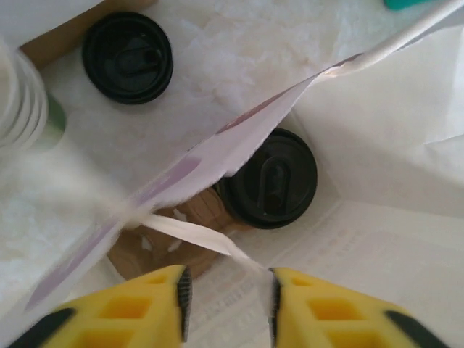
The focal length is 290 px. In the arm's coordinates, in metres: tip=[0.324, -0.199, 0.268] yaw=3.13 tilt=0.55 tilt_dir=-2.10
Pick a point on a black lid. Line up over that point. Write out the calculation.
Black lid: pixel (126, 50)
Spot straight below the gripper: (167, 210)
Offset right in the image ≈ -0.046 m
Offset up in the image ≈ 0.171 m
Image right, in the arm's axes = (cos(yaw), sin(yaw)) = (cos(3.13), sin(3.13)) = (-1.000, 0.012)
Image up, in the arm's axes = (-sin(yaw), cos(yaw)) = (-0.012, -1.000)
Move = offset right * image right + offset up * image up = -0.046 * (-1.000, 0.012) + 0.171 * (-0.012, -1.000) = (0.044, -0.172) m
Goal = tip + move = (0.324, -0.199) + (0.044, -0.172) = (0.368, -0.371) m
Distance to move = sqrt(0.044^2 + (-0.172)^2) = 0.178 m
Lined up before the move (within 0.02 m)? 0.178 >= 0.02, so no
